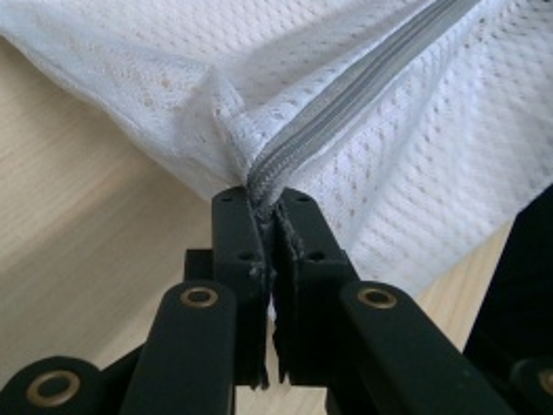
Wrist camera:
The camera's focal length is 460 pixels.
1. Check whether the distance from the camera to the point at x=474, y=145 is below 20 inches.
Yes
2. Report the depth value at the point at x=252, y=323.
Approximately 3.1 inches
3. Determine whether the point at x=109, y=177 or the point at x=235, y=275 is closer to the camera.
The point at x=235, y=275
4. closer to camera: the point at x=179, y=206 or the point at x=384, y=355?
The point at x=384, y=355
